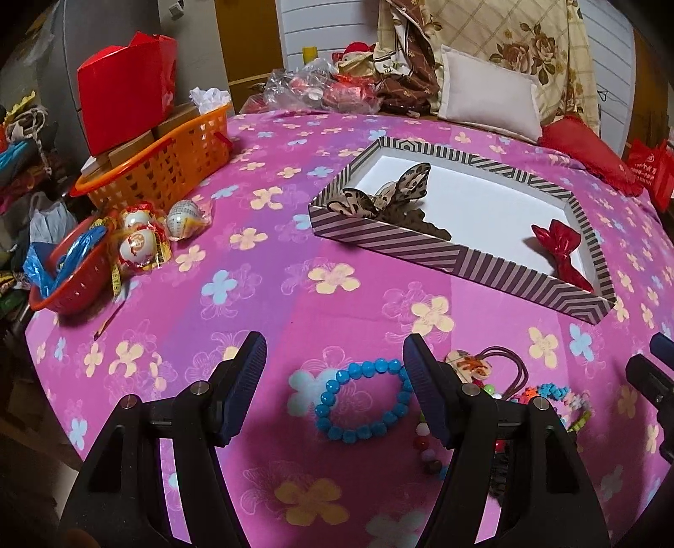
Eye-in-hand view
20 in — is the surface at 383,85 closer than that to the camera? No.
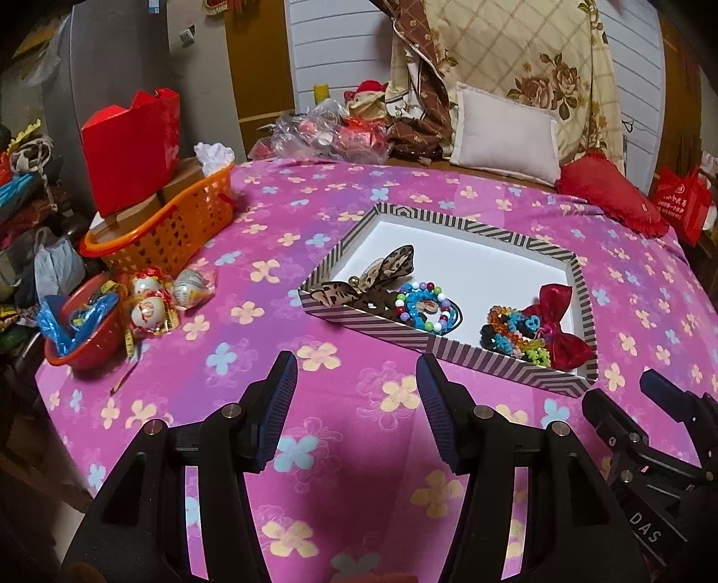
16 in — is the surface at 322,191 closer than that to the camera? No.
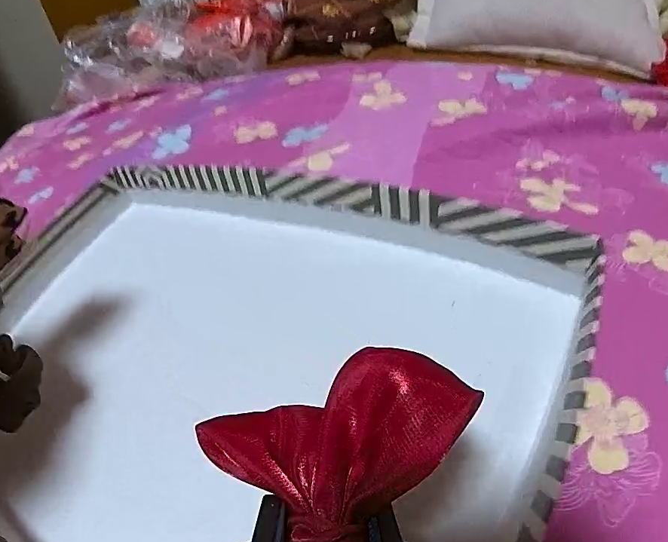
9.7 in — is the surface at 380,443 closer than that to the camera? Yes.
